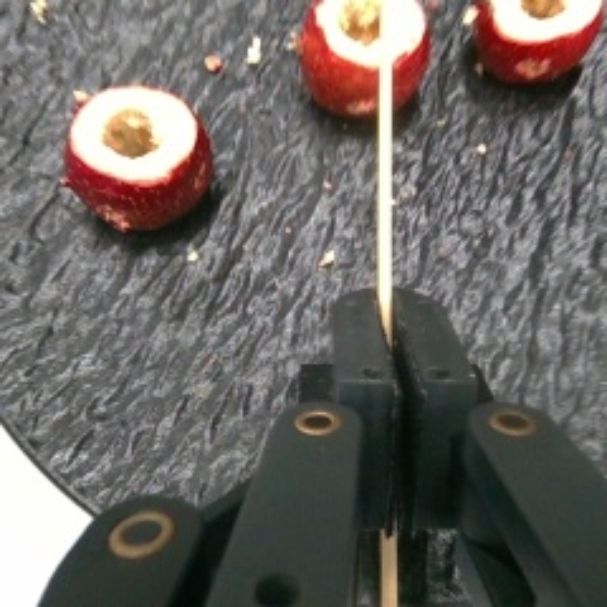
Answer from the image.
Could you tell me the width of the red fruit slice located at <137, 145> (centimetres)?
3.0
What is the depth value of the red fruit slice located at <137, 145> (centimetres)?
12.2
